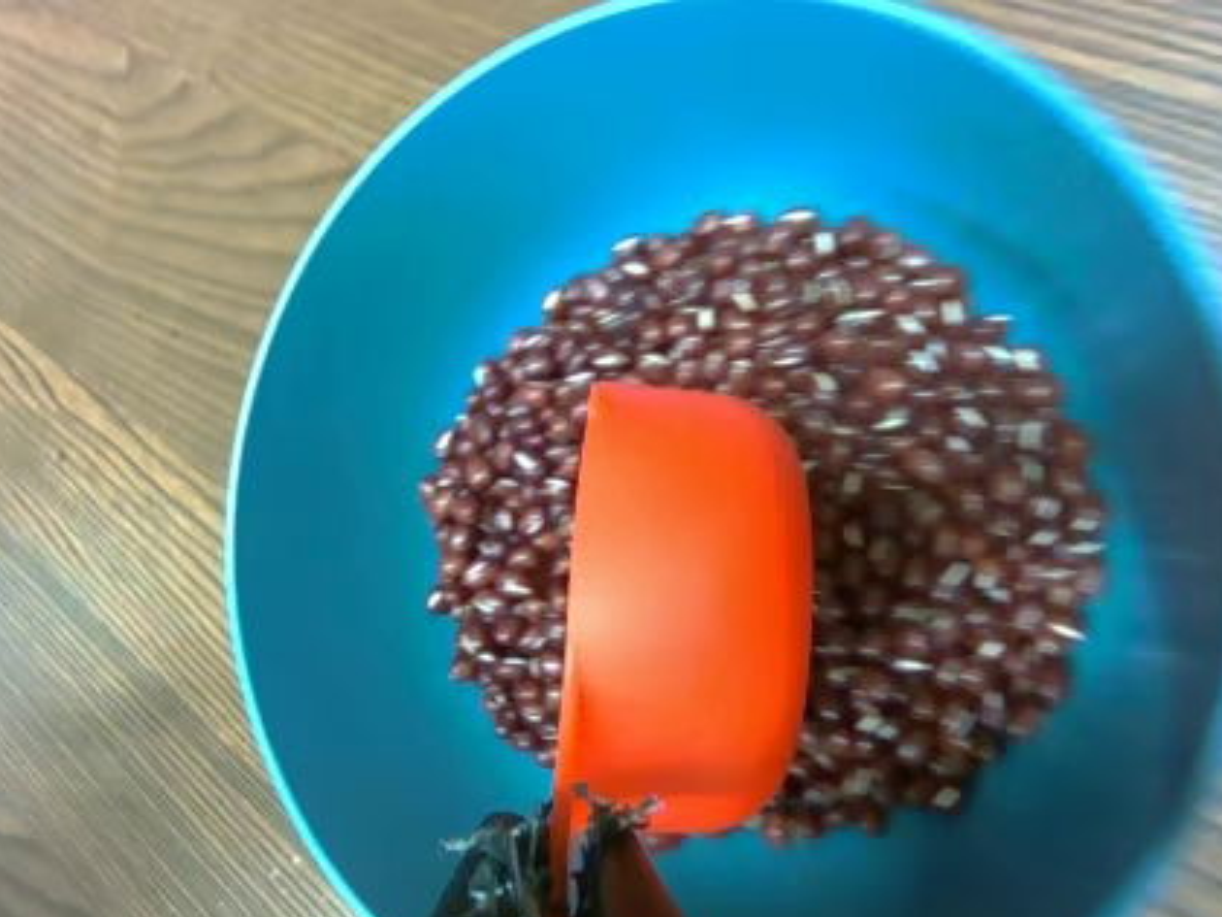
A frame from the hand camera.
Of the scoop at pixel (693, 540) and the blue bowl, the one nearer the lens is the scoop.
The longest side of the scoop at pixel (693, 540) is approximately 5.7 centimetres.
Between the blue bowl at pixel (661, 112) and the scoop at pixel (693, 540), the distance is 9.2 centimetres.
